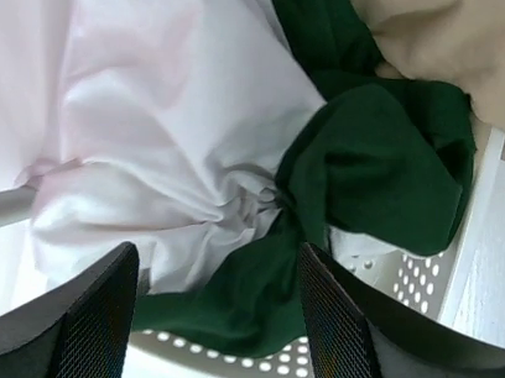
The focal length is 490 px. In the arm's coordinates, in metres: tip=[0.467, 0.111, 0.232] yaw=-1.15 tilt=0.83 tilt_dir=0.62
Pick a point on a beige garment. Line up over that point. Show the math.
Beige garment: pixel (478, 1)
Going straight down, the gripper lands at: (270, 200)
Error right in the image ≈ 0.098 m
Error up in the image ≈ 0.095 m
Image right, in the arm's axes = (cos(yaw), sin(yaw)) = (cos(-1.15), sin(-1.15)) = (0.408, -0.913)
Image up, in the arm's axes = (-sin(yaw), cos(yaw)) = (0.913, 0.408)
Move = error right · image right + error up · image up = 0.098 · (0.408, -0.913) + 0.095 · (0.913, 0.408) = (0.127, -0.051) m
New position = tip + move = (0.467, 0.111) + (0.127, -0.051) = (0.594, 0.060) m
Length of the move = √(0.127² + (-0.051)²) = 0.137 m
Lined up before the move (within 0.02 m)? 0.137 ≥ 0.02, so no
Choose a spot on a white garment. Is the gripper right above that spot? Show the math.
White garment: pixel (168, 124)
Going straight down, the gripper lands at: (270, 200)
Error right in the image ≈ -0.042 m
Error up in the image ≈ 0.041 m
Image right, in the arm's axes = (cos(yaw), sin(yaw)) = (cos(-1.15), sin(-1.15)) = (0.408, -0.913)
Image up, in the arm's axes = (-sin(yaw), cos(yaw)) = (0.913, 0.408)
Move = error right · image right + error up · image up = -0.042 · (0.408, -0.913) + 0.041 · (0.913, 0.408) = (0.020, 0.055) m
New position = tip + move = (0.467, 0.111) + (0.020, 0.055) = (0.487, 0.166) m
Length of the move = √(0.020² + 0.055²) = 0.059 m
Lined up (within 0.02 m)? 0.059 ≥ 0.02, so no
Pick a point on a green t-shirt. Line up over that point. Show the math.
Green t-shirt: pixel (378, 148)
Going straight down, the gripper lands at: (270, 200)
Error right in the image ≈ 0.055 m
Error up in the image ≈ 0.029 m
Image right, in the arm's axes = (cos(yaw), sin(yaw)) = (cos(-1.15), sin(-1.15)) = (0.408, -0.913)
Image up, in the arm's axes = (-sin(yaw), cos(yaw)) = (0.913, 0.408)
Move = error right · image right + error up · image up = 0.055 · (0.408, -0.913) + 0.029 · (0.913, 0.408) = (0.049, -0.038) m
New position = tip + move = (0.467, 0.111) + (0.049, -0.038) = (0.516, 0.073) m
Length of the move = √(0.049² + (-0.038)²) = 0.062 m
Lined up before the move (within 0.02 m)? 0.062 ≥ 0.02, so no
